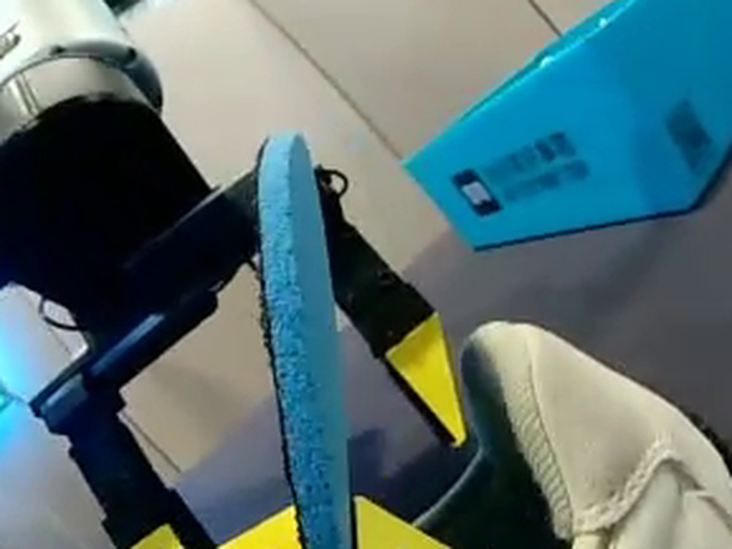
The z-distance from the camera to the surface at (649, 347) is 10 inches.
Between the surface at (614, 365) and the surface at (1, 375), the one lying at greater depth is the surface at (1, 375).
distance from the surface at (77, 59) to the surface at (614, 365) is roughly 11 inches
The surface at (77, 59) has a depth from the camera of 5 inches.
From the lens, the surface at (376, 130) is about 77 inches away.
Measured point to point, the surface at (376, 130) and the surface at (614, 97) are 66 inches apart.
